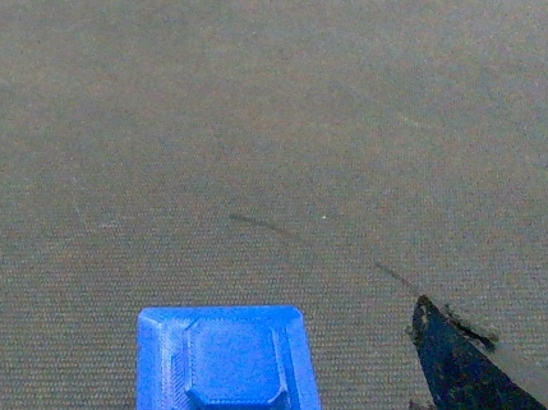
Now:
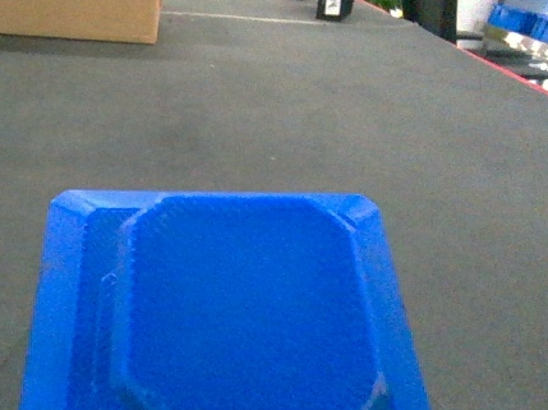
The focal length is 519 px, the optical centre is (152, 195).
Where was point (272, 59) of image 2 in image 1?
out of view
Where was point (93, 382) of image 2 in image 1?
moved
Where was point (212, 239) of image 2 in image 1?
moved
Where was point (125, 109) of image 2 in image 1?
out of view
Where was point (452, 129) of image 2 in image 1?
out of view
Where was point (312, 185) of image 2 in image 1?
[402, 39]
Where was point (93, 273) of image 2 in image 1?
moved
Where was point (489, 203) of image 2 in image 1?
out of view
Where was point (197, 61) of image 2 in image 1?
out of view
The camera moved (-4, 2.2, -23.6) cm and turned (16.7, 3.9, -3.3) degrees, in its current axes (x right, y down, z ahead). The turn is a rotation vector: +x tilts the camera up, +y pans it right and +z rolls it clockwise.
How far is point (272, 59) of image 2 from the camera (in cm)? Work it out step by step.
Same point in image 1: out of view, so can't triangulate
Depth ≈ 109.4 cm
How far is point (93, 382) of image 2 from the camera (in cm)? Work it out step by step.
Same point in image 1: it moved, so can't triangulate
Depth ≈ 6.5 cm
